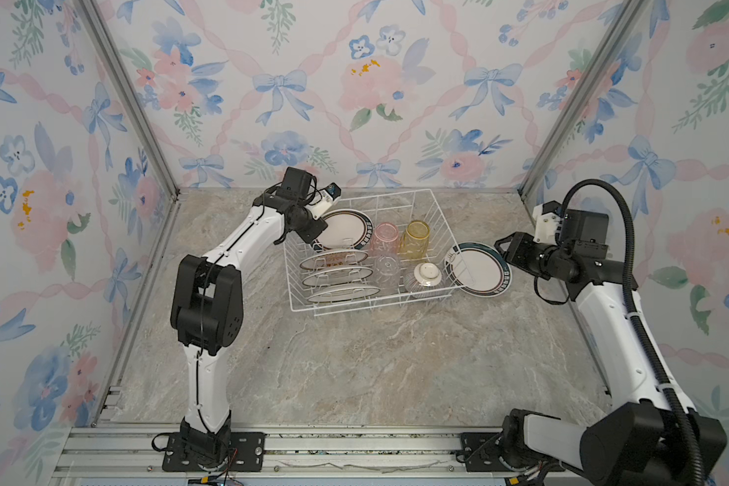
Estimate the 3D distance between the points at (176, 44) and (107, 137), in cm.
28.6
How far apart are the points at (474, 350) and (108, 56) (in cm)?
112.8
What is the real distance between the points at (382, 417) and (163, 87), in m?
0.981
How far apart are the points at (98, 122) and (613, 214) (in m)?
1.259
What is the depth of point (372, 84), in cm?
98.8
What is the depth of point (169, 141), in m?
1.121
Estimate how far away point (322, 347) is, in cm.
89.9
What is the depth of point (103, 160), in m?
0.903
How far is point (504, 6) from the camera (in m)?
0.835
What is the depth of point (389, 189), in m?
1.265
